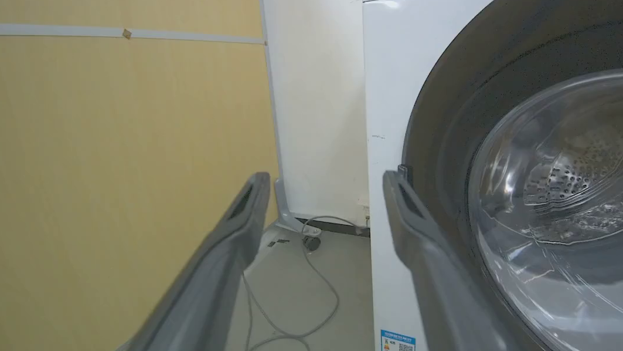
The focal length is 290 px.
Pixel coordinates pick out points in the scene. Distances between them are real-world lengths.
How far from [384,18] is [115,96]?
1.866 feet

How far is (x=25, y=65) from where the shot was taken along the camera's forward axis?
1.570 ft

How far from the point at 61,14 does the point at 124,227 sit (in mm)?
439

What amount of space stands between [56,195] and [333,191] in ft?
2.66

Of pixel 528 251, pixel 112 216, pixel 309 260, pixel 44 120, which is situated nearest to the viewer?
pixel 528 251

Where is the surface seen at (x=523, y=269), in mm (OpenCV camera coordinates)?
(329, 147, 424)

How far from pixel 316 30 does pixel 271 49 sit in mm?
187

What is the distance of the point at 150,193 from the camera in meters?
0.72

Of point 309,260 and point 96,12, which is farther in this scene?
point 309,260

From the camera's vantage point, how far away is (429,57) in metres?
0.36

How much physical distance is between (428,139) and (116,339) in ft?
2.67

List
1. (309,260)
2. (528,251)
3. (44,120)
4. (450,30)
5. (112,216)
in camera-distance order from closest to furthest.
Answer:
(450,30) < (528,251) < (44,120) < (112,216) < (309,260)

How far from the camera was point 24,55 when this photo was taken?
47.5 centimetres

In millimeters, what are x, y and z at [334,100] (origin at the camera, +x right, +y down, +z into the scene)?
(78, -263, 990)

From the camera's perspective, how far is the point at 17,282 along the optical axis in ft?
1.71

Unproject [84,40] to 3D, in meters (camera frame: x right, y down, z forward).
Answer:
(-0.432, -0.256, 0.544)

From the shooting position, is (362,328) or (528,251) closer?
(528,251)

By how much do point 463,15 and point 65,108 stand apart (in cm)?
68.2

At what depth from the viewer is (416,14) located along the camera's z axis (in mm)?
350

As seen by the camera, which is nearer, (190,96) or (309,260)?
(190,96)

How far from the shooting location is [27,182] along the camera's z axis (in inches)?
20.15

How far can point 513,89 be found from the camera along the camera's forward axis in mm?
315

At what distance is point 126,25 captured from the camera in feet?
1.97
